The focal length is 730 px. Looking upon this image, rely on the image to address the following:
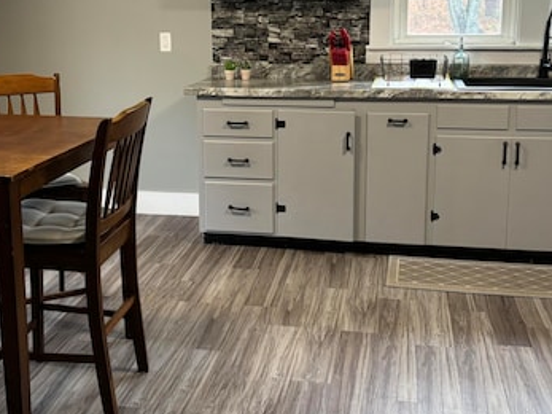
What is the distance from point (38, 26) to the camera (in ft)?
14.3

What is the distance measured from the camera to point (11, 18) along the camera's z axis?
4.37m

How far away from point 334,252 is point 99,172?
206 centimetres

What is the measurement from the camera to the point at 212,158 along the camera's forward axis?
12.5 ft

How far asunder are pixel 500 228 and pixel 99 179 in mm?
2306

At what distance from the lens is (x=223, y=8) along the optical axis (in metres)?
4.14

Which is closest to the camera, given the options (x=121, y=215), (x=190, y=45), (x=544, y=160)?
(x=121, y=215)

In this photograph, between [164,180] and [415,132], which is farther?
[164,180]

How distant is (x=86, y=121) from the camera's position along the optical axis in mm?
2601

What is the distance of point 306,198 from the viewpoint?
3804 millimetres

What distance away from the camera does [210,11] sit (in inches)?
164

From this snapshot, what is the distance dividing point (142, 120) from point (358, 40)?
2134 mm

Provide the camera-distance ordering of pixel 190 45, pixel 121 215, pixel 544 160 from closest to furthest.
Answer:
pixel 121 215, pixel 544 160, pixel 190 45

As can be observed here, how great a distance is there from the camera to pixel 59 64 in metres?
4.41

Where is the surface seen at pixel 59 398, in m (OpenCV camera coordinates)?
(-0.73, 0.64, 2.49)

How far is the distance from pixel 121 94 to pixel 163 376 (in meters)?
2.26

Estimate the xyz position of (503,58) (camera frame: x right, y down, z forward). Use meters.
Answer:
(1.26, -0.82, 3.98)

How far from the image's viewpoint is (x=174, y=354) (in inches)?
110

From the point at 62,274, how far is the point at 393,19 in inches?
89.5

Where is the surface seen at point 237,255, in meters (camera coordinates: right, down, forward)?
(-0.20, 0.25, 3.86)

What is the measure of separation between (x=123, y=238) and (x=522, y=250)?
216 cm

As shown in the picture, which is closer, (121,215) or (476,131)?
(121,215)

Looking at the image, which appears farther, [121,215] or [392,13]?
[392,13]
